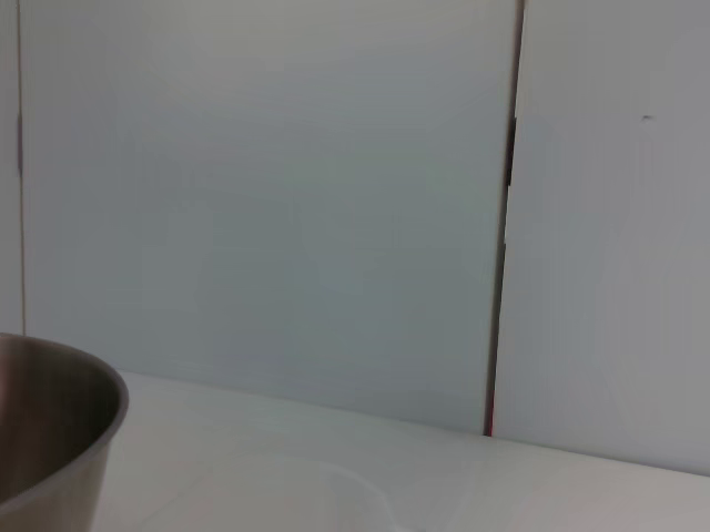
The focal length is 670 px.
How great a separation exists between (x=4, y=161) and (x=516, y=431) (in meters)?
0.467

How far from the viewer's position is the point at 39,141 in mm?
556

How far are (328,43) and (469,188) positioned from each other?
0.445 feet

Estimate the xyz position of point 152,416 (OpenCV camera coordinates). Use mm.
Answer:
(-145, 103, 466)

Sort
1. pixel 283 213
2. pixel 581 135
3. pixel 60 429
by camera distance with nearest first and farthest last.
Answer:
1. pixel 60 429
2. pixel 581 135
3. pixel 283 213

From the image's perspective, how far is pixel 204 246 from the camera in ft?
1.677

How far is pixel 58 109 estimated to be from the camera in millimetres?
544

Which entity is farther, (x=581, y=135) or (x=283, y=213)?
(x=283, y=213)

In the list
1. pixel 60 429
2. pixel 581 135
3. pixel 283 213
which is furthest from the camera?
pixel 283 213

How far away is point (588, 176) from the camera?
402 millimetres

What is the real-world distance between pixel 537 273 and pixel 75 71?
38.5 cm

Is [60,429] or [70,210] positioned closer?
[60,429]

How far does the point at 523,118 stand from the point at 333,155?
12.8 centimetres

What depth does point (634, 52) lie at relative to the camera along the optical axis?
0.383m

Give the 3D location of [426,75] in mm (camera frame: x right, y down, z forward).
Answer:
(41, -122, 427)

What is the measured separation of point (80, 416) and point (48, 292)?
0.348 meters

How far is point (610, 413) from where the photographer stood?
42.1 cm

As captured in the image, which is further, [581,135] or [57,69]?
[57,69]

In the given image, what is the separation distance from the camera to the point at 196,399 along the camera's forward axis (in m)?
0.502

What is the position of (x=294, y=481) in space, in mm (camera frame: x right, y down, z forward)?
(-39, 123, 387)

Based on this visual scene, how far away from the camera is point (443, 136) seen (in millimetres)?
429

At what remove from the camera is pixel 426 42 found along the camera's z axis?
1.392 feet

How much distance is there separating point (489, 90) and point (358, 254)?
0.451ft
